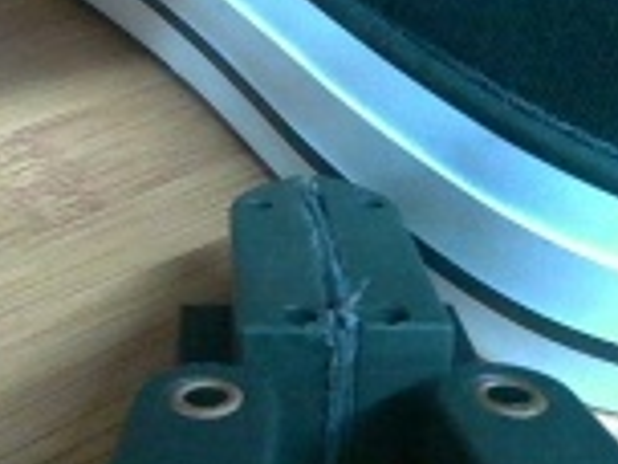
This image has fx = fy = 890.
Which object, pixel (254,433) or pixel (38,266), has more distance to the camera?
Answer:
pixel (38,266)
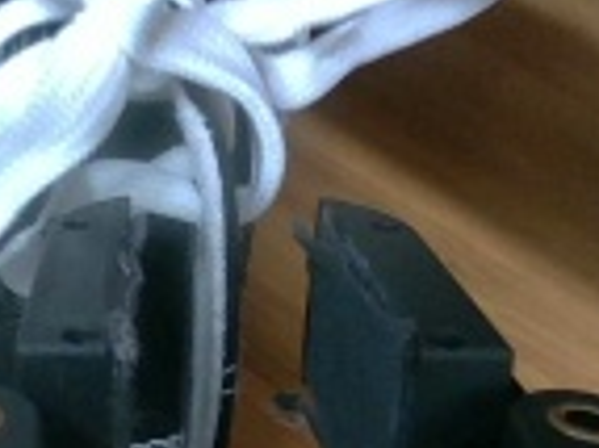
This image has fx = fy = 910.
Which object, pixel (546,81) or pixel (98,337), has more distance to the camera?
Answer:
pixel (546,81)
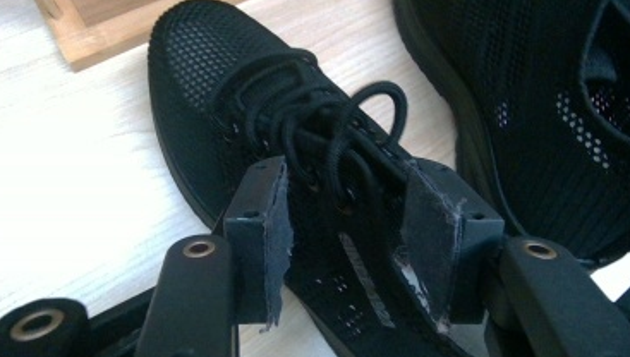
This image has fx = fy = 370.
Which object, pixel (500,177) or pixel (560,52), has more distance to the camera?
Answer:
pixel (500,177)
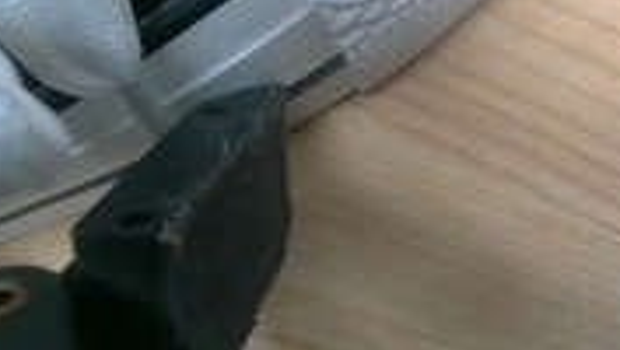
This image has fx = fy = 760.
Which object, pixel (593,75) or pixel (239,246), has more distance to the camera?
Answer:
pixel (593,75)
